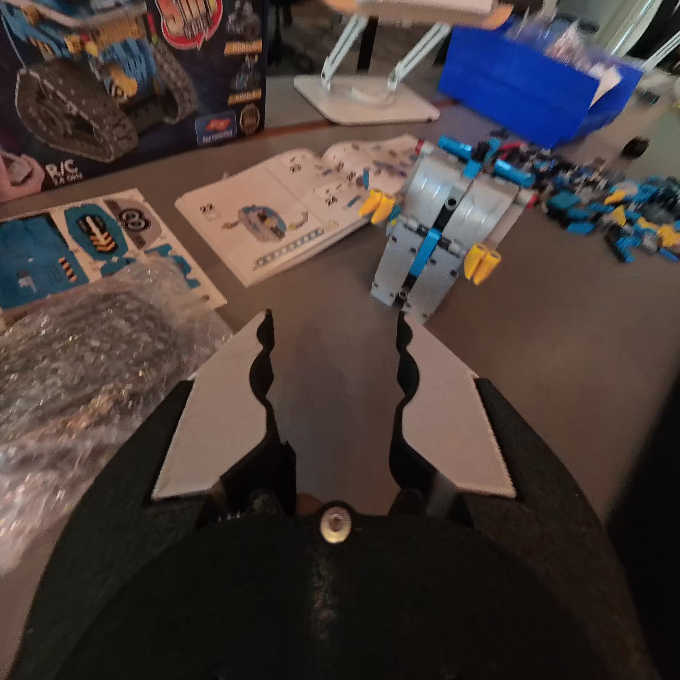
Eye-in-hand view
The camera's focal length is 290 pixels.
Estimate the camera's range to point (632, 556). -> Around 15.9cm.
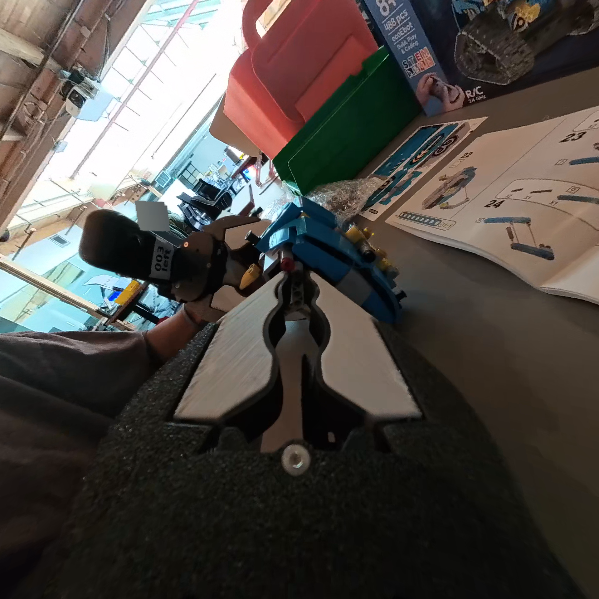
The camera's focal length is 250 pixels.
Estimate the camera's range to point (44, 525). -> Around 25.4cm.
